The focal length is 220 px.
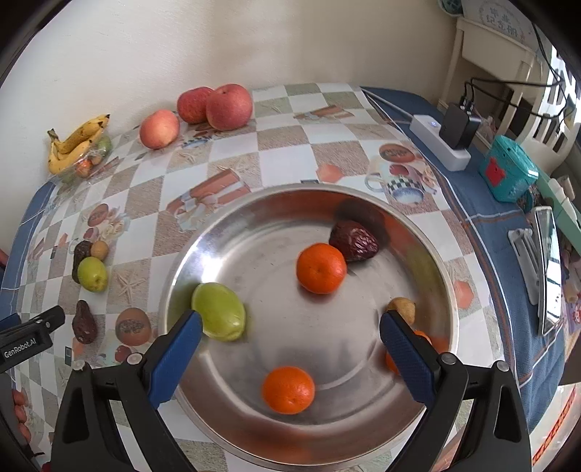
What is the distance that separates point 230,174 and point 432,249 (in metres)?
0.229

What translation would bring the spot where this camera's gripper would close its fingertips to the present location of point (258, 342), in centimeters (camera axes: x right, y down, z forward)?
(-2.6, 3.9, 3.8)

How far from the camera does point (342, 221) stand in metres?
0.188

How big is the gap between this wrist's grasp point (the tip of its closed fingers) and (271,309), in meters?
0.056

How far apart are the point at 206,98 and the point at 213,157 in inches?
5.83

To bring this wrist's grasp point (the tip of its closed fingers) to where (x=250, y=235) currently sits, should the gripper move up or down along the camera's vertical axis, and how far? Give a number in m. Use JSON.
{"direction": "up", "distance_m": 0.049}

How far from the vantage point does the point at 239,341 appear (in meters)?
0.168

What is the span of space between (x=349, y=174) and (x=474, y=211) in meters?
0.171

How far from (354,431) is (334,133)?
336 mm

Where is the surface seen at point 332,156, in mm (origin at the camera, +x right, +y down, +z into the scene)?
(52, -114, 254)

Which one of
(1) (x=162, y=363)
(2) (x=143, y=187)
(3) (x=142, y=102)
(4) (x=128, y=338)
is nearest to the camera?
(1) (x=162, y=363)

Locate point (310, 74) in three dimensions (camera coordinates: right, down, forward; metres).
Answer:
(0.046, -0.380, 0.372)

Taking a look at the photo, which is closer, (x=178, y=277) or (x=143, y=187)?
(x=178, y=277)

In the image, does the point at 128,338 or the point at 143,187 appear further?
the point at 143,187

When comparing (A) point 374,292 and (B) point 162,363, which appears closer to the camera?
(B) point 162,363

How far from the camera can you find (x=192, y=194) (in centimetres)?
24.3

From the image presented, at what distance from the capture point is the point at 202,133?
1.042 feet

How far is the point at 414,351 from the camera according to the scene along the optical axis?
0.072 meters

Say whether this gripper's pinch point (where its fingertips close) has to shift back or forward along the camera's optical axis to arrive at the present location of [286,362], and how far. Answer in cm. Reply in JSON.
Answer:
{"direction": "forward", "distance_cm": 3.0}

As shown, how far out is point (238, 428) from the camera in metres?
0.119

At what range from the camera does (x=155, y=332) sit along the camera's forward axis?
173mm

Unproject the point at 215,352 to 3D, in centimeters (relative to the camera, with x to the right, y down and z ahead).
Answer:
(-6.0, 8.5, 16.3)

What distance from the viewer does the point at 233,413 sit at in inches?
5.18

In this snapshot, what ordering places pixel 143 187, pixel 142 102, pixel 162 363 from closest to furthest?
pixel 162 363 < pixel 143 187 < pixel 142 102

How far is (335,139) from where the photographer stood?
0.268m

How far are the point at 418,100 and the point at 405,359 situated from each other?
1.864ft

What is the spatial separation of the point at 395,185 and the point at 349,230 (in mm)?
111
